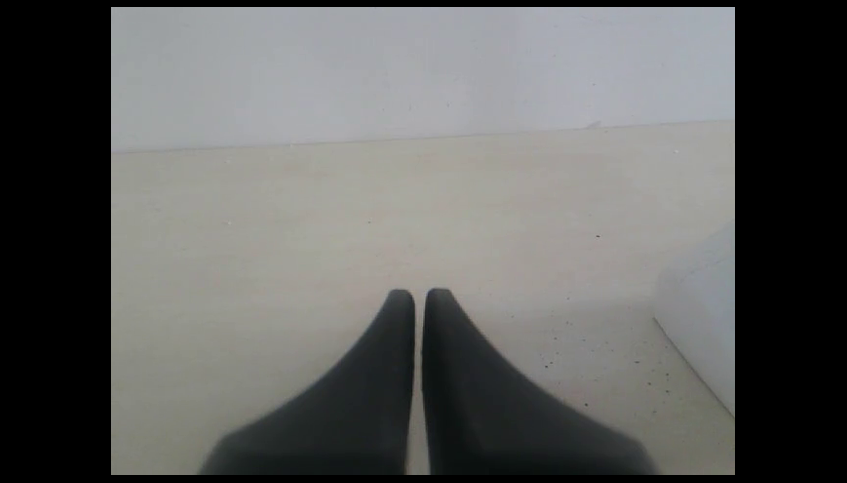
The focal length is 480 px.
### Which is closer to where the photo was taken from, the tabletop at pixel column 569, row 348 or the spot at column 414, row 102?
tabletop at pixel column 569, row 348

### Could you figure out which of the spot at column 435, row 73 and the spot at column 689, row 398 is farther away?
spot at column 435, row 73

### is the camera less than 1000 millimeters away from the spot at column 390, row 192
yep

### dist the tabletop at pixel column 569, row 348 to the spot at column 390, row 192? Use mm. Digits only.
267

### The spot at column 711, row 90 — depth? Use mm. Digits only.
661

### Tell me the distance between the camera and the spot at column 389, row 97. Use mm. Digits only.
629

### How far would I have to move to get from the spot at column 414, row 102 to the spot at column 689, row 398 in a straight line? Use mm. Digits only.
461

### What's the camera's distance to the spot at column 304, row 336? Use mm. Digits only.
357

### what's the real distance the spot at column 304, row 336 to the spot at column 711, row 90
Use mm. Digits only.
628

